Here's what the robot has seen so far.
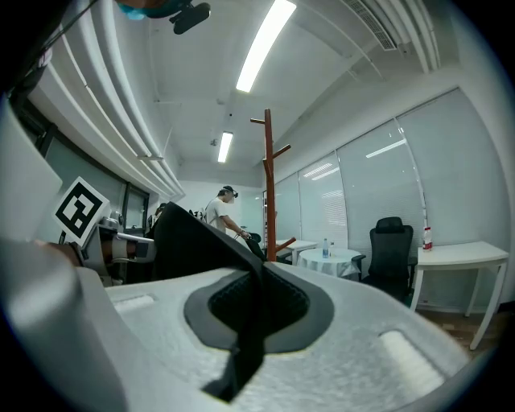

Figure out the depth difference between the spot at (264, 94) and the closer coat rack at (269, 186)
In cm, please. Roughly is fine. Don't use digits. one hundred thirty-seven centimetres
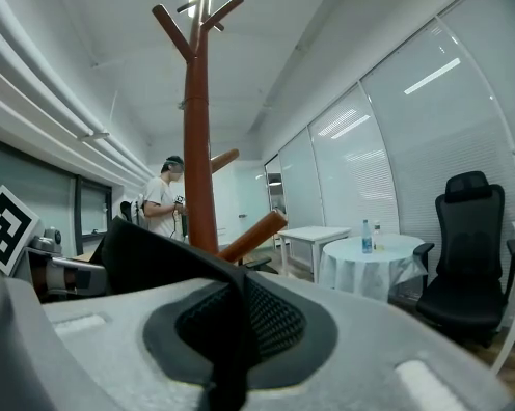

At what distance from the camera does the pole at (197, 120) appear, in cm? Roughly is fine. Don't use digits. sixteen centimetres
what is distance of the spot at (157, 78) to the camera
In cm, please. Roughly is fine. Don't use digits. one hundred eighty-one centimetres
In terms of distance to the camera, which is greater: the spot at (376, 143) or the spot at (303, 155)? the spot at (303, 155)
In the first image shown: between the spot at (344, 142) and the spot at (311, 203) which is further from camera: the spot at (311, 203)
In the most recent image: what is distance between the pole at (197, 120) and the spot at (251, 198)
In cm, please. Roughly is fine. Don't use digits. four hundred seventeen centimetres
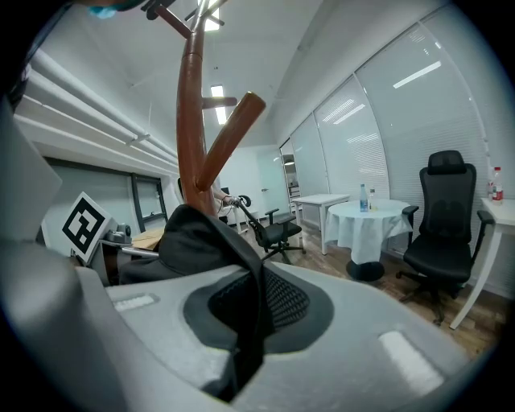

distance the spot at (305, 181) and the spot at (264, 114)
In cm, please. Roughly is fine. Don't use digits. two hundred sixty-four centimetres
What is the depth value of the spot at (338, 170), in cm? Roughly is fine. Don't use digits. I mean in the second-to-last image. one hundred ninety-nine centimetres
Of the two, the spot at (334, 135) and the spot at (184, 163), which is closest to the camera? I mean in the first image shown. the spot at (334, 135)
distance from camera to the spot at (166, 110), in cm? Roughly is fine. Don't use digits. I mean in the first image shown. one hundred seventy-nine centimetres
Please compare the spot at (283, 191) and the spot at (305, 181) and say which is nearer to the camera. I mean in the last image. the spot at (305, 181)
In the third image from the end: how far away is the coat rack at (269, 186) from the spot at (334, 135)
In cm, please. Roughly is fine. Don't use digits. two hundred thirty-seven centimetres
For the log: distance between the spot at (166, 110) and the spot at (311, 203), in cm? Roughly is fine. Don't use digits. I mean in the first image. three hundred seventy-one centimetres
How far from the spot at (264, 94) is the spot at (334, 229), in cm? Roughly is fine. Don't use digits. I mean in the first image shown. two hundred eighty-two centimetres
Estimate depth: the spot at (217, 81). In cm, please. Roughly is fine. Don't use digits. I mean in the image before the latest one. two hundred twenty-nine centimetres
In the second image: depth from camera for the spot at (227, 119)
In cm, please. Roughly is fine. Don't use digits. three hundred fifty-eight centimetres
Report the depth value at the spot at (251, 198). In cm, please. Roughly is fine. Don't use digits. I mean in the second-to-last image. four hundred thirty-three centimetres
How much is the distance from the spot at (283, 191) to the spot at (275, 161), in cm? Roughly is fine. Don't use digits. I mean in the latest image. one hundred ten centimetres
